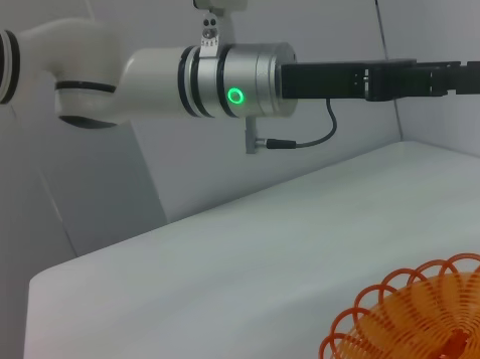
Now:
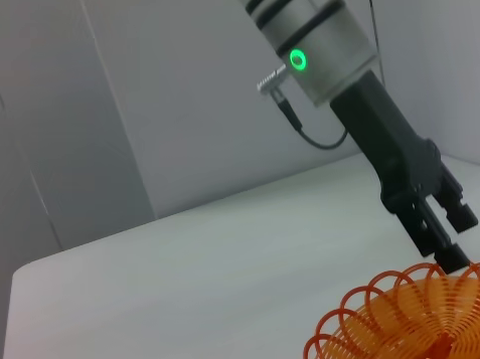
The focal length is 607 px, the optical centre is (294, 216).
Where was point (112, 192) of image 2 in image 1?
[124, 197]
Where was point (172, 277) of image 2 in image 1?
[186, 279]
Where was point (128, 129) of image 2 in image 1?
[138, 134]
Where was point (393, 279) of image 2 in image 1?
[406, 276]
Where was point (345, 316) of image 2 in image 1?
[359, 315]
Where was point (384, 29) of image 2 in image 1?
[390, 27]
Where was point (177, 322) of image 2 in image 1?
[193, 324]
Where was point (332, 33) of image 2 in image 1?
moved
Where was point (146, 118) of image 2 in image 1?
[156, 122]
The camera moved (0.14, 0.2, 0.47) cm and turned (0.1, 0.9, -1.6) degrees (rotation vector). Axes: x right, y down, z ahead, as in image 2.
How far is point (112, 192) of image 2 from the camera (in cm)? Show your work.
Match in image 1: (124, 197)
Lens distortion: small
Without the rotation = (124, 197) rotated by (-0.1, -0.9, 1.6) degrees = (114, 193)
Shift in x = 114 - 112 = 2 px, too small to triangulate
Depth ≈ 118.3 cm
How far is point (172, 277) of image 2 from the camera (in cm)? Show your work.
Match in image 1: (186, 279)
Lens distortion: small
Without the rotation = (186, 279) rotated by (-0.1, -0.9, 1.6) degrees = (174, 277)
Shift in x = 174 - 172 = 2 px, too small to triangulate
Depth ≈ 69.5 cm
